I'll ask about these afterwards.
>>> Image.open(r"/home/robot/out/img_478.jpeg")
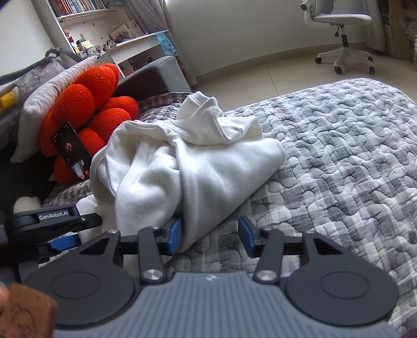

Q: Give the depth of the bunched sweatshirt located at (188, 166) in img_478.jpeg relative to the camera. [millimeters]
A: About 142 mm.
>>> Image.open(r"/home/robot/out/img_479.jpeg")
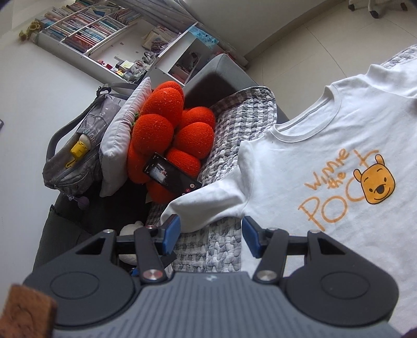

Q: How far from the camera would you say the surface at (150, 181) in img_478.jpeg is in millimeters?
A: About 140 mm.
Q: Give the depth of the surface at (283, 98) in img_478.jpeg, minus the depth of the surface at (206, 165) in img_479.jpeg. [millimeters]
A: -272 mm.
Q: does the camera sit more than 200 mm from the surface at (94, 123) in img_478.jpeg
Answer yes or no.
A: Yes.
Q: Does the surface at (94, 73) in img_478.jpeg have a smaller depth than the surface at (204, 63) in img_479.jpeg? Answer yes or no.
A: Yes.
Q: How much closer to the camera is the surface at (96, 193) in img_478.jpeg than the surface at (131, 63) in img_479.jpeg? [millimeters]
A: 1018 mm.
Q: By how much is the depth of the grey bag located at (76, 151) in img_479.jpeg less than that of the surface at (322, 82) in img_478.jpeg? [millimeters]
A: 568 mm.
